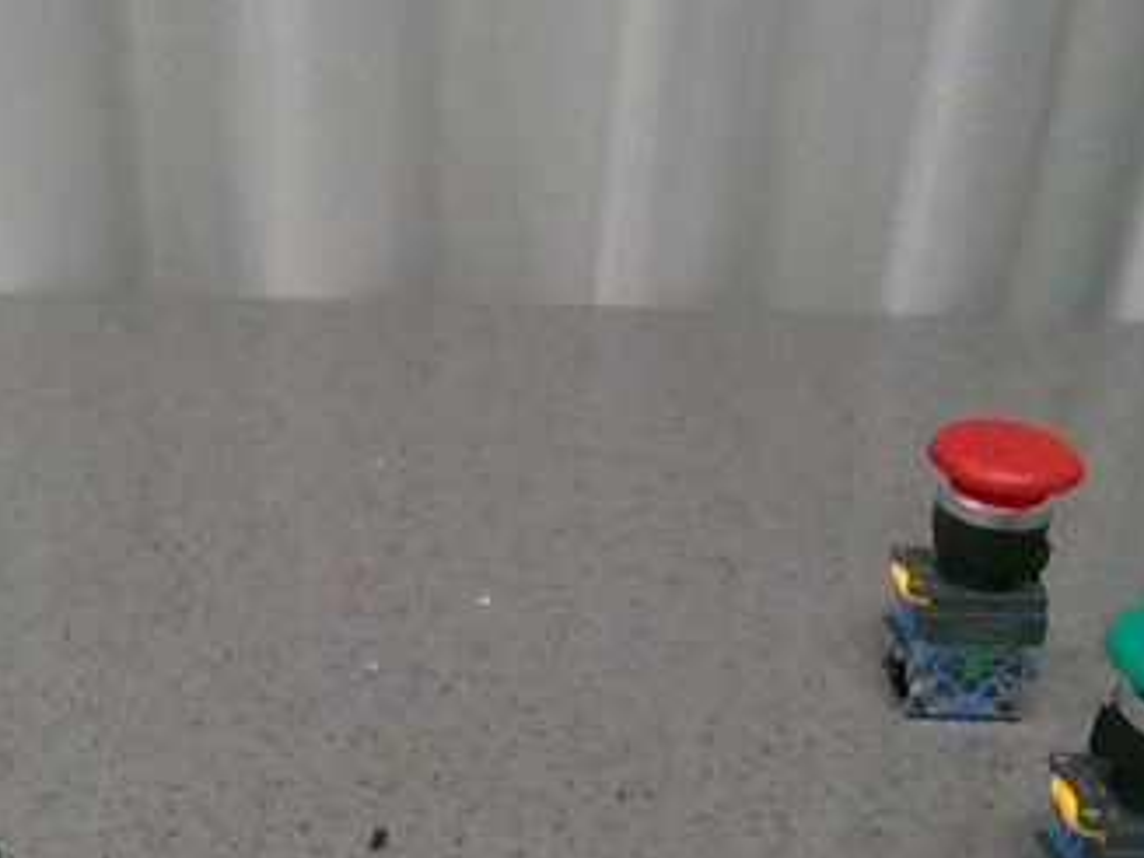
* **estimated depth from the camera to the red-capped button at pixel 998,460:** 35.1 cm
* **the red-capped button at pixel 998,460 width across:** 3.7 cm
